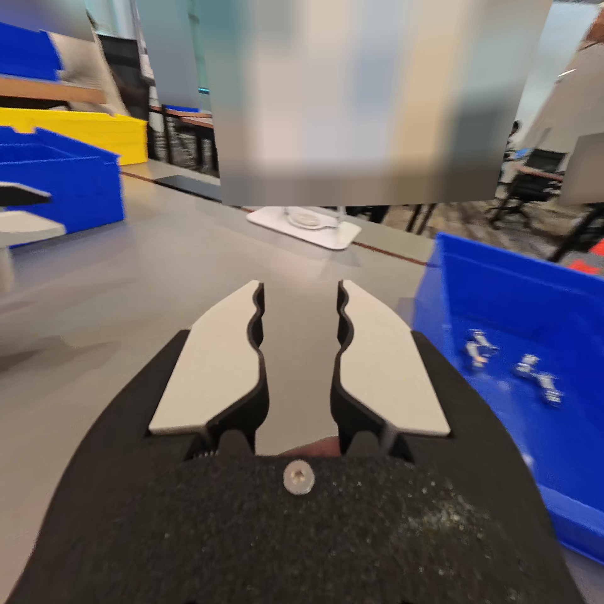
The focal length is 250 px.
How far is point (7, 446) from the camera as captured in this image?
169 mm

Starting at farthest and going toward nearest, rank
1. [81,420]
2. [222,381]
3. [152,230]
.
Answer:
[152,230] > [81,420] > [222,381]

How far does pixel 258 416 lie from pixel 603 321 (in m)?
0.434

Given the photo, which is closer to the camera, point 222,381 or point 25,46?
point 222,381

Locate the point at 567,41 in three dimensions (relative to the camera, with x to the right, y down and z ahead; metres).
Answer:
(4.267, -4.181, 4.070)

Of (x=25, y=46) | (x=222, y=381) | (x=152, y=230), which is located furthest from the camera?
(x=25, y=46)

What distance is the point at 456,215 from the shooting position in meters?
3.862

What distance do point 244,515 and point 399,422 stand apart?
4.0cm

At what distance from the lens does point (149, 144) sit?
4.416 ft

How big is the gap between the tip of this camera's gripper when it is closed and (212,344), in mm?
69

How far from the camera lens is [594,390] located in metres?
0.274

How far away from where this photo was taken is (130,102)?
1291mm

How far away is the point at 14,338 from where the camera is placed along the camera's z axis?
9.10 inches

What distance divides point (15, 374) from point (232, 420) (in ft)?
0.852

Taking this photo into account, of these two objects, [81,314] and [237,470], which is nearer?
[237,470]

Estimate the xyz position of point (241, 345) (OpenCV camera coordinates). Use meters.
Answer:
(-0.021, 0.015, 0.085)

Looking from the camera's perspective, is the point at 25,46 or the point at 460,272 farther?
the point at 25,46

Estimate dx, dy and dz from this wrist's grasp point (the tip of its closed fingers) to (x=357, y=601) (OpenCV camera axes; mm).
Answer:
(8, 52, -107)

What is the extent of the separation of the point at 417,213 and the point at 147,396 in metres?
2.735

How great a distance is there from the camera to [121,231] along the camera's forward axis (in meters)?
0.414

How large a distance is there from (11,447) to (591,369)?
53.4cm

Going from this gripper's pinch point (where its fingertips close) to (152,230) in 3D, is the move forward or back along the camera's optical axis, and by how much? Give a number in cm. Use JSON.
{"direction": "forward", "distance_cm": 29.2}

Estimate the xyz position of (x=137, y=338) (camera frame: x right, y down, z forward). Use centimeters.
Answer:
(-16.5, 3.7, 25.5)

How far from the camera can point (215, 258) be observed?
39.8 centimetres

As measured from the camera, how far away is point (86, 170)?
1.164 ft

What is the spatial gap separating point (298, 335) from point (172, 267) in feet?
0.688

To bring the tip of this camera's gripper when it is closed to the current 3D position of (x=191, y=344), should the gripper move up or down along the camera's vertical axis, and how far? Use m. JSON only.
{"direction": "down", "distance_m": 0.024}
